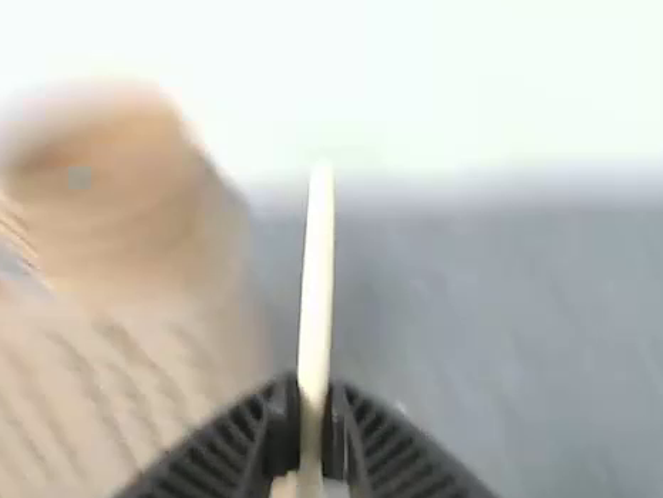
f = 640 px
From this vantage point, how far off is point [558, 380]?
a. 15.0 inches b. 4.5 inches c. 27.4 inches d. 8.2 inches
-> a.
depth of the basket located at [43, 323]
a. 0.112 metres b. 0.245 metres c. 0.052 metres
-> b.
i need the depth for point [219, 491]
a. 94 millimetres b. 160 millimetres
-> a.
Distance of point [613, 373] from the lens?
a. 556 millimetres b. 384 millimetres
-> b.
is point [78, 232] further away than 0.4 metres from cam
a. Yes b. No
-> b.
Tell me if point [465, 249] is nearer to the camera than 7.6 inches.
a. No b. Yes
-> a.
